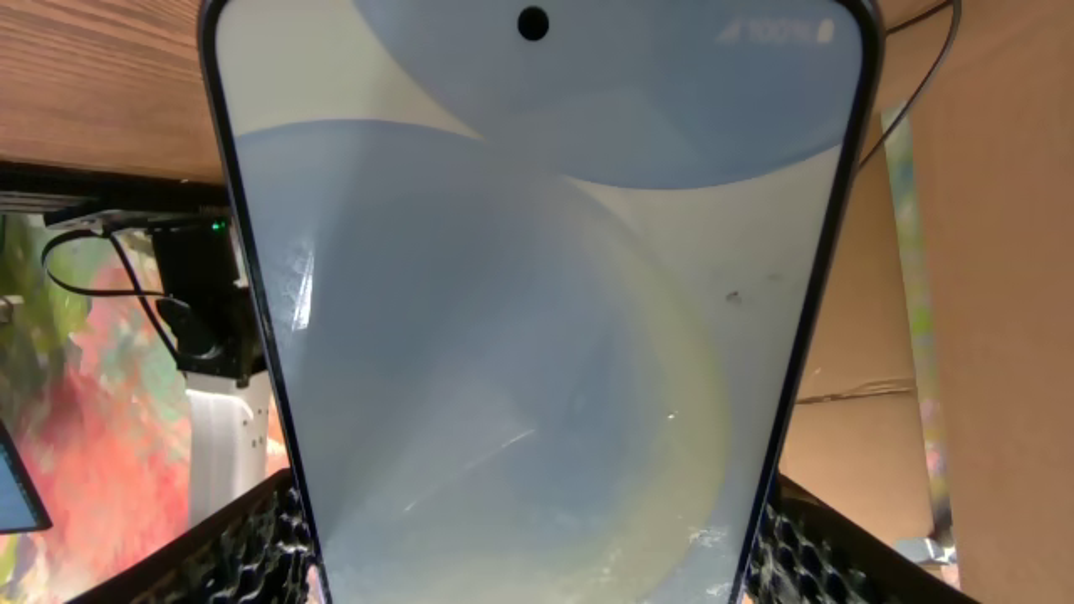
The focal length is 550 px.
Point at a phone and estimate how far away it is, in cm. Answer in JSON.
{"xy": [539, 177], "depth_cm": 6.6}
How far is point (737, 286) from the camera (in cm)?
7.1
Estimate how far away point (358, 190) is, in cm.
6.7
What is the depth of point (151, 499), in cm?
130.5
